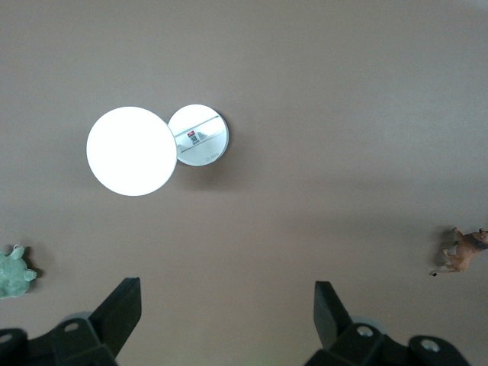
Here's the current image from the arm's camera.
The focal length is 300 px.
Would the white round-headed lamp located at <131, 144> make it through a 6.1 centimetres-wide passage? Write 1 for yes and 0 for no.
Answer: 0
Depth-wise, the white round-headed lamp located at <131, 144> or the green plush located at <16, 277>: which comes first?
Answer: white round-headed lamp
